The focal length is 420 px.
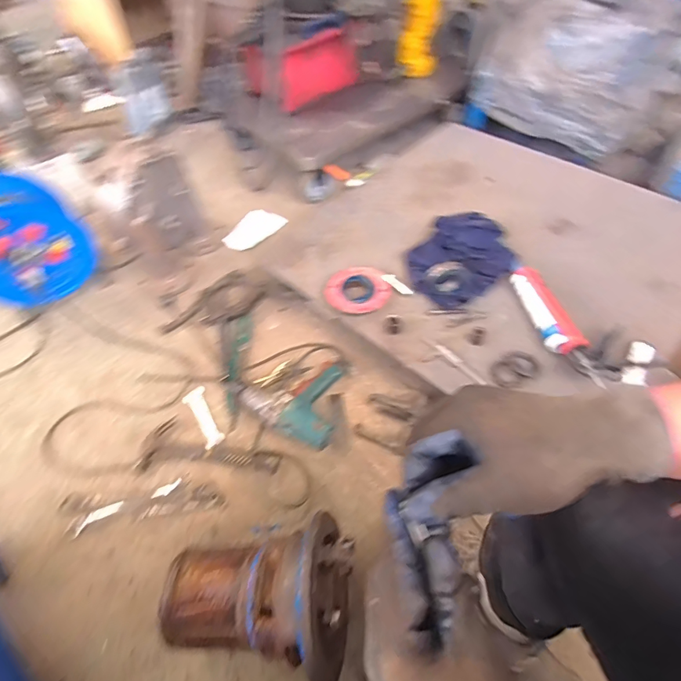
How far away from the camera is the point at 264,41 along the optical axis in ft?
4.287

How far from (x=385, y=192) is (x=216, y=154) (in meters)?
0.965

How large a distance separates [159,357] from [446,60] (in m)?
1.501

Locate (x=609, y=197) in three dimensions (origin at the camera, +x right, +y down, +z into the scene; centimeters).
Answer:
(80.1, -42.5, 123.6)

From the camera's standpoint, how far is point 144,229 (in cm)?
112.9

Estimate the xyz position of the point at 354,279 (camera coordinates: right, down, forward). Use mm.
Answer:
(35, -158, 1071)

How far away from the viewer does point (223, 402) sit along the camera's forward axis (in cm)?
102.2

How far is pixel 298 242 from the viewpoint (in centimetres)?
125.7

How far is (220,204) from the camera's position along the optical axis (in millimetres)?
1554

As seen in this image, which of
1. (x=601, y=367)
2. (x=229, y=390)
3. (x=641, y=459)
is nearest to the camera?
(x=641, y=459)

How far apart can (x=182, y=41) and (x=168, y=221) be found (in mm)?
1316

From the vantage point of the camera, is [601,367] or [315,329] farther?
[315,329]

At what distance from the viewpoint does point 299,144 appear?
1425 millimetres

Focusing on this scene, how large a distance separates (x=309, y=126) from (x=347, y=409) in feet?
3.256

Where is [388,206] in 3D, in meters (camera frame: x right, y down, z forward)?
(0.154, -0.426, 1.320)

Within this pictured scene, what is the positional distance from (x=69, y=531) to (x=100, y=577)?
123 millimetres

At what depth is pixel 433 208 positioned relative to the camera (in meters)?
1.253

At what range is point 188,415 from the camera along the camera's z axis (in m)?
0.990

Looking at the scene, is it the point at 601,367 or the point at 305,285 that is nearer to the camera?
the point at 601,367

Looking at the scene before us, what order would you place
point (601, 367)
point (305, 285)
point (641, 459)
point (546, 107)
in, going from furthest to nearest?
point (546, 107)
point (305, 285)
point (601, 367)
point (641, 459)

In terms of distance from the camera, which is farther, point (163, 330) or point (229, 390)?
point (163, 330)

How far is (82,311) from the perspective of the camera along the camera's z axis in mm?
1117

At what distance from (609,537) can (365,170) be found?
53.85 inches
